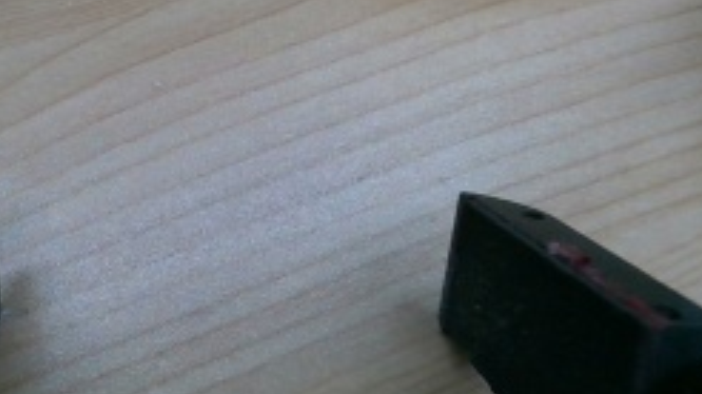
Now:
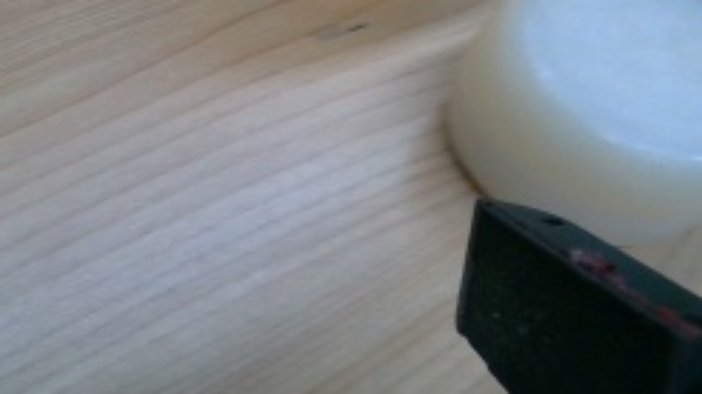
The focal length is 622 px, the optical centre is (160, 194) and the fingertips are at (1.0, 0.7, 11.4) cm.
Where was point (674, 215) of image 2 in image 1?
out of view
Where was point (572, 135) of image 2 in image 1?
out of view
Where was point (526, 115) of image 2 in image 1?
out of view
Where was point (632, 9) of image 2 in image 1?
out of view
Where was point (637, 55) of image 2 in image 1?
out of view
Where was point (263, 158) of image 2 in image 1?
[509, 99]
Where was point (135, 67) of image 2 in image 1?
out of view
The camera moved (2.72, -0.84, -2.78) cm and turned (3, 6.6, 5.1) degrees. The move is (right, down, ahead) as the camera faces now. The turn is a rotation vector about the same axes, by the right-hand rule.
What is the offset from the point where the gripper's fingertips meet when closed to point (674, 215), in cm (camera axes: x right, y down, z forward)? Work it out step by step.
Match in image 1: out of view, so can't triangulate
Depth by eye: about 13.2 cm
Right of the camera: about 11.1 cm
Down from the camera: about 0.4 cm
Offset = (right, down, depth) - fingertips = (11.1, 0.4, 13.2) - (1.0, 0.7, 11.4) = (10.1, -0.3, 1.8) cm
Between the fingers? no
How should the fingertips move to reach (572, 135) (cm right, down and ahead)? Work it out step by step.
Match in image 1: out of view, so can't triangulate
Depth by eye: about 13.2 cm
Right of the camera = (x - centre x) * depth / focal length = (572 - 160) * 13.2 / 622 = 8.7 cm
Down from the camera = (y - centre y) * depth / focal length = (135 - 194) * 13.2 / 622 = -1.3 cm
Offset = (right, down, depth) - fingertips = (8.7, -1.3, 13.2) - (1.0, 0.7, 11.4) = (7.7, -2.0, 1.8) cm
Between the fingers? no
